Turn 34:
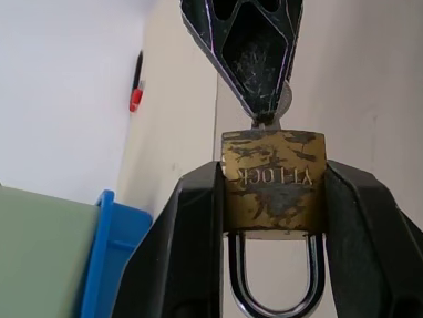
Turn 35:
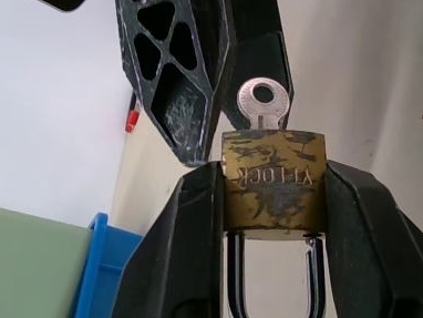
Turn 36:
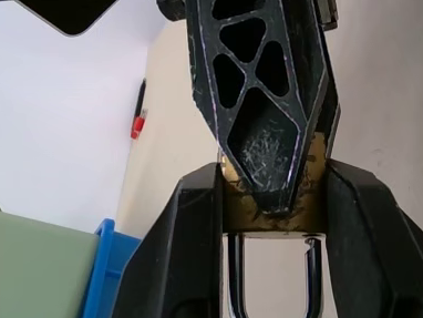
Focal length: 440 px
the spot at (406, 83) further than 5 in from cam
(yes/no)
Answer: yes
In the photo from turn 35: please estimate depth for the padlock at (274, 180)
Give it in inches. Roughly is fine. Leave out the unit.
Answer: 4
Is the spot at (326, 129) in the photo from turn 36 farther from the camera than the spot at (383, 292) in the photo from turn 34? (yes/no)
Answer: yes
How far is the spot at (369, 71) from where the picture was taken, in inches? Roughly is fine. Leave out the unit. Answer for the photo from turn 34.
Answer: 8
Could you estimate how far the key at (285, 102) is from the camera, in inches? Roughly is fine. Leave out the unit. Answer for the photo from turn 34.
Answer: 4
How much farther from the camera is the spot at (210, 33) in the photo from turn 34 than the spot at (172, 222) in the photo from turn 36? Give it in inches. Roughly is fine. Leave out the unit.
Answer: 1
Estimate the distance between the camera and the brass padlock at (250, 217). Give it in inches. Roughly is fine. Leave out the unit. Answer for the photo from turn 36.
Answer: 3
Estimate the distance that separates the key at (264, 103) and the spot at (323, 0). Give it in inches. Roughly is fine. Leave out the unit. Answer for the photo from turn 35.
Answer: 8
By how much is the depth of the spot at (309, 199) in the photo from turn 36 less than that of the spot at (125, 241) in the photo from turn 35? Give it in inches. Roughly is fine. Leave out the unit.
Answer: 15
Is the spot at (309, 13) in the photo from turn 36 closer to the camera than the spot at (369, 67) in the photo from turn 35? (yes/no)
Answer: yes
